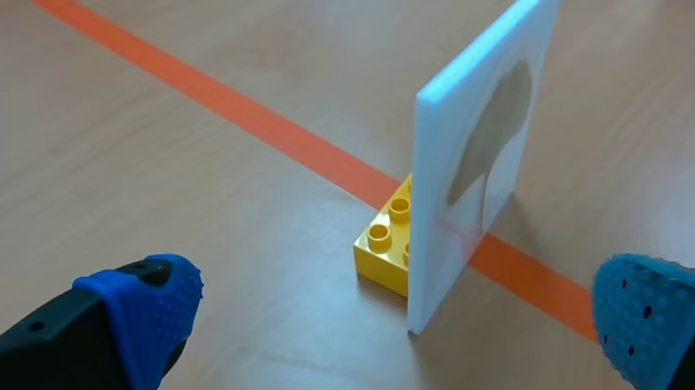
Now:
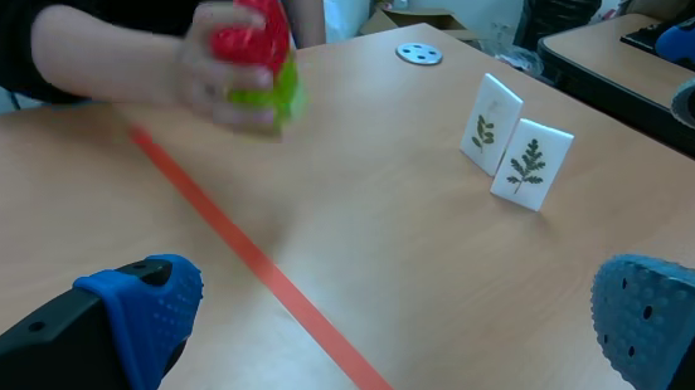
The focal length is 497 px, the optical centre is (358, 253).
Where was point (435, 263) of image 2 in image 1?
[550, 70]
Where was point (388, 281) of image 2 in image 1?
hidden
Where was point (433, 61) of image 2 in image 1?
out of view
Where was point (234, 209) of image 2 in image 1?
[214, 61]
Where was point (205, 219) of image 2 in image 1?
[173, 84]
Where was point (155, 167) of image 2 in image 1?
[80, 32]
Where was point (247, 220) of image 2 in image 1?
[238, 72]
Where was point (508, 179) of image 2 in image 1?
out of view
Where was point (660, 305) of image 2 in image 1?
on the gripper
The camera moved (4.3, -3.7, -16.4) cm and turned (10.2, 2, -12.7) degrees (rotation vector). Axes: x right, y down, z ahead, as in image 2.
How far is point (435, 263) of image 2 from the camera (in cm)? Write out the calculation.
Same point in image 1: (550, 70)
Lens distortion: small
Corrected for the turn = (550, 70) rotated by (-10.2, -2, 12.7) degrees = (547, 208)
Disparity in x = 547 - 435 = 112 px
Pixels from centre = 547 - 358 = 189 px
Depth = (focal length * move right - pixels from centre * move ahead) / disparity = (497 * 4.3 - 189 * (-16.4)) / 112 = (2137.1 - (-3099.6)) / 112 = 5236.7 / 112 = 46.8 cm
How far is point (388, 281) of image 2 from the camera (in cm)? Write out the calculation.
Same point in image 1: hidden, so can't triangulate
Depth by eye ≈ 43.7 cm
